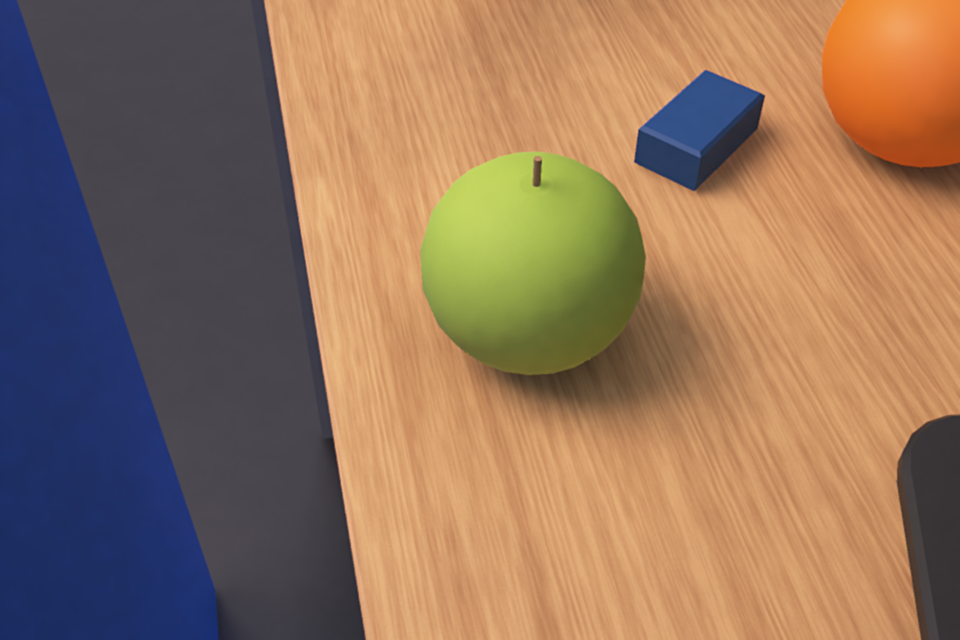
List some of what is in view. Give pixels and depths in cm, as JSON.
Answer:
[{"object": "block", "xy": [698, 129], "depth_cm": 44.3}]

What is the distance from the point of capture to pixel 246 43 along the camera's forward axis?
198.2cm

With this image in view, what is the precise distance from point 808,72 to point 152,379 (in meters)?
1.137

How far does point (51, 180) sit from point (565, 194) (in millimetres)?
496

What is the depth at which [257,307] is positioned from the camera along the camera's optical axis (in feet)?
5.103

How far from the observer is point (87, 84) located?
1899mm

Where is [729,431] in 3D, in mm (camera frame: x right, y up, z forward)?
(81, -36, 368)

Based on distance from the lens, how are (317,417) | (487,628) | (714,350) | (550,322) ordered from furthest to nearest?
(317,417) > (714,350) > (550,322) > (487,628)

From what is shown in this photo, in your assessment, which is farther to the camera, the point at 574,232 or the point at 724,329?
the point at 724,329

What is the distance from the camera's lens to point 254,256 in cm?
162.3

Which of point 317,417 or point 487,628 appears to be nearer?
point 487,628

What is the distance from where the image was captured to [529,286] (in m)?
0.337

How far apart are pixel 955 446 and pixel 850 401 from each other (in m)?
0.037

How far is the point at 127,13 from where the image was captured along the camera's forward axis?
80.49 inches

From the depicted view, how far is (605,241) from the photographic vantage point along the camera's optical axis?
13.51 inches

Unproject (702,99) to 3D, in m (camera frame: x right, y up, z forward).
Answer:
(0.090, 0.089, 0.456)

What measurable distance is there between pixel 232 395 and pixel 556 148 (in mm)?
1058

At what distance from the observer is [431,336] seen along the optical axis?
396 millimetres
